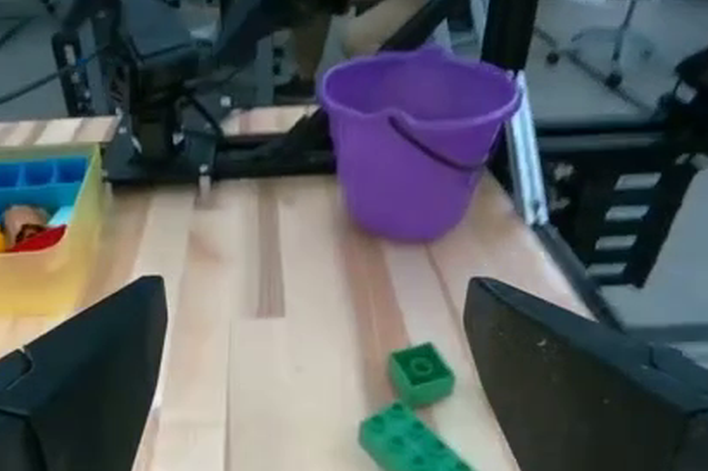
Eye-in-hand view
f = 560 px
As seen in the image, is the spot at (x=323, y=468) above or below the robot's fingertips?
below

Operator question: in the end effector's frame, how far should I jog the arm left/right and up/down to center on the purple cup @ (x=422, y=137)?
right: 10.0 centimetres / down: 3.5 centimetres

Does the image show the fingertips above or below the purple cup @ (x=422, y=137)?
below

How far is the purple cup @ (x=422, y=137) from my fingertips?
32.7 centimetres

